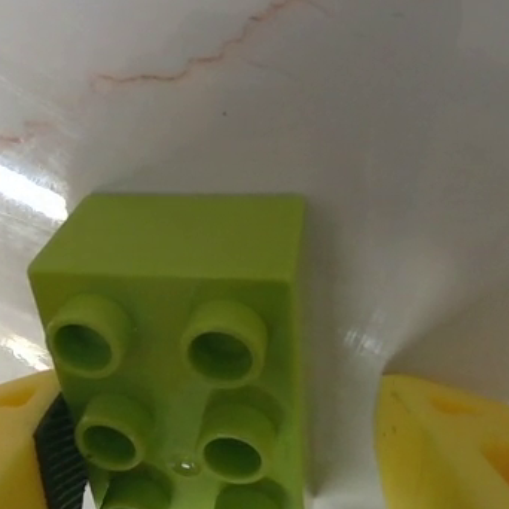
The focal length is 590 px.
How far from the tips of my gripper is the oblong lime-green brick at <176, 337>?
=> 3.0 centimeters
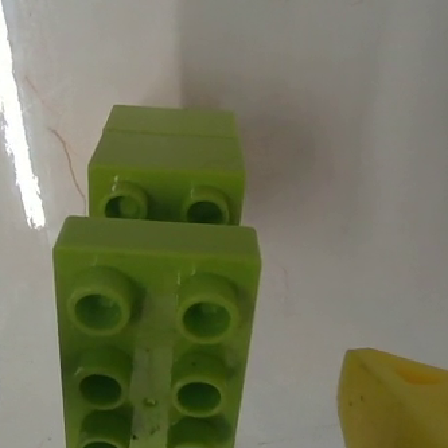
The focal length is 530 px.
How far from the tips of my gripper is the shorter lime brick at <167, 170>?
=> 3.7 centimeters
